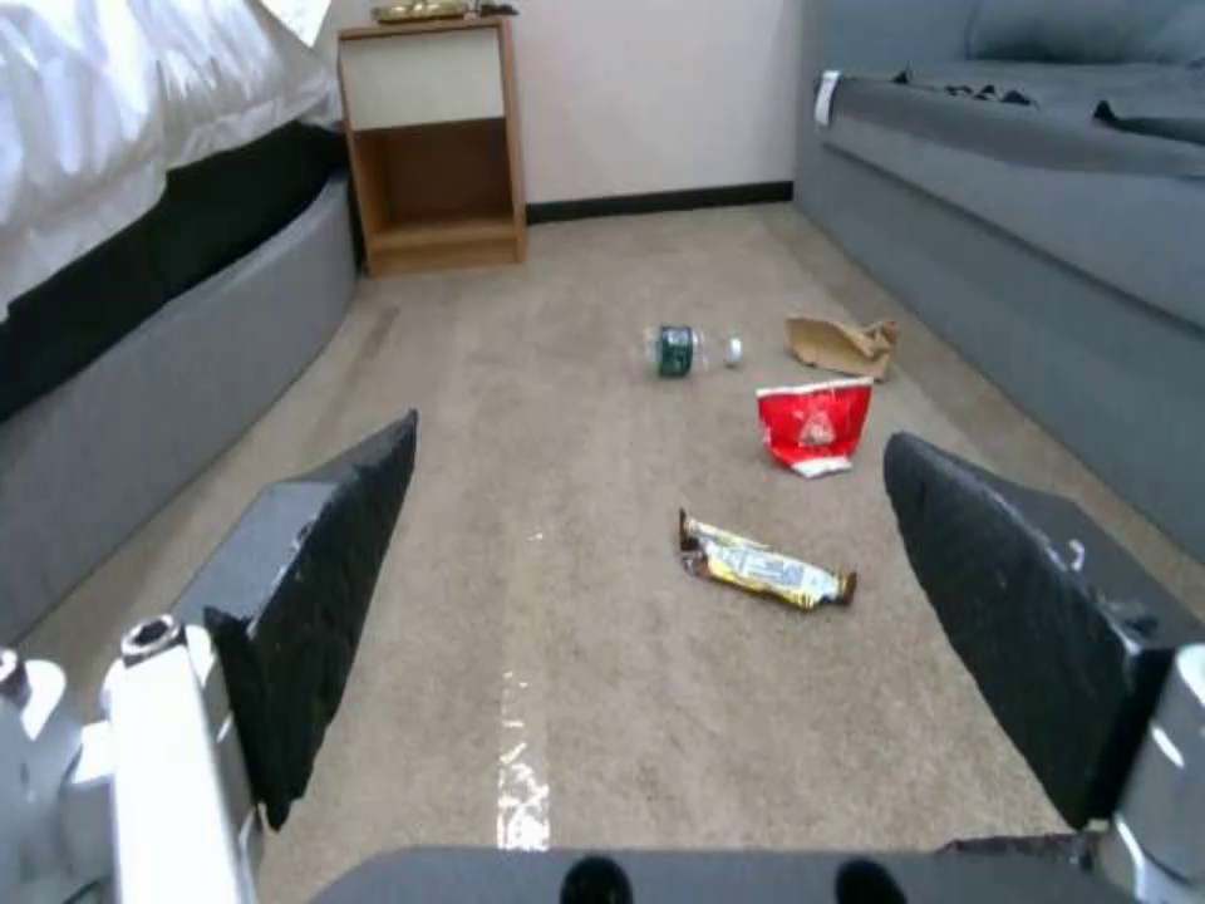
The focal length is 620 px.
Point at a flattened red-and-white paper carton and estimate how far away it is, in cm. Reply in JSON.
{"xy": [814, 426], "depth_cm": 83.4}
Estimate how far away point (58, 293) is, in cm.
69.7
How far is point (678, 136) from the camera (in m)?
1.819
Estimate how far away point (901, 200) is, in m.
1.197
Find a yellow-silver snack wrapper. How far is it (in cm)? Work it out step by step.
Location: (767, 573)
Edges: (679, 537), (849, 600)
Size in the image = sqrt((849 - 679)**2 + (600 - 537)**2) = 181 px
True size ~ 19.1 cm
Depth = focal length * true size / size in the image = 620 * 19.1 / 181 = 65.4 cm
